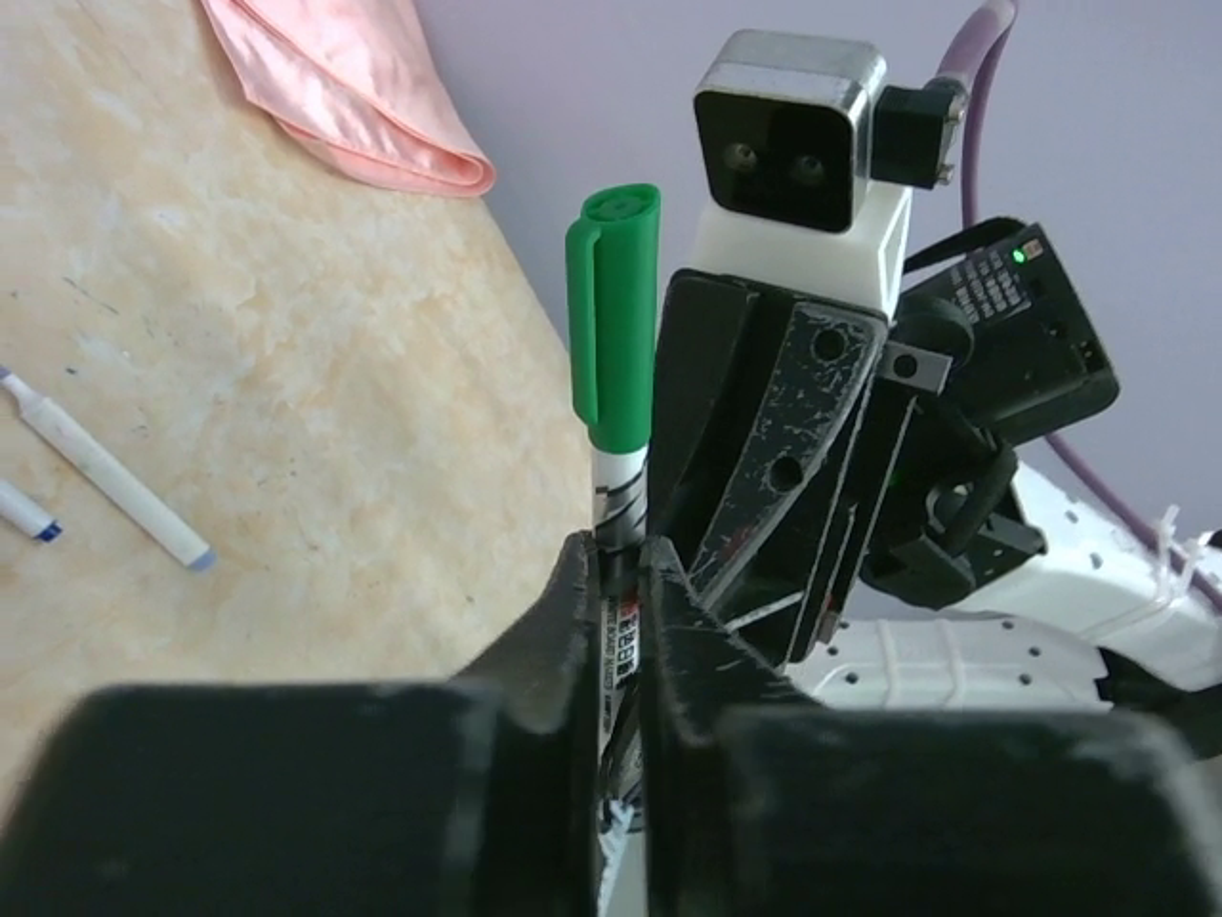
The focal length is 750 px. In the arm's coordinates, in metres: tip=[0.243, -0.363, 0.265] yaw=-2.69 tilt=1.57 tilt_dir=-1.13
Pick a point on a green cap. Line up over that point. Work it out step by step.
Green cap: pixel (613, 239)
Where the gripper would land: (52, 771)
Offset right in the picture ≈ -0.054 m, after correcting for the viewing angle (in raw pixels, the point is right of the landing spot)
Offset up in the picture ≈ 0.011 m
Picture right, in the arm's axes = (cos(yaw), sin(yaw)) = (cos(-2.69), sin(-2.69)) = (-0.900, -0.436)
Picture up, in the arm's axes = (-sin(yaw), cos(yaw)) = (0.436, -0.900)
Move = offset right · picture right + offset up · picture up = -0.054 · (-0.900, -0.436) + 0.011 · (0.436, -0.900) = (0.053, 0.014) m
Goal = tip + move = (0.243, -0.363) + (0.053, 0.014) = (0.296, -0.349) m
Distance to move = √(0.053² + 0.014²) = 0.055 m
Already lined up (within 0.02 m)? 0.055 ≥ 0.02, so no
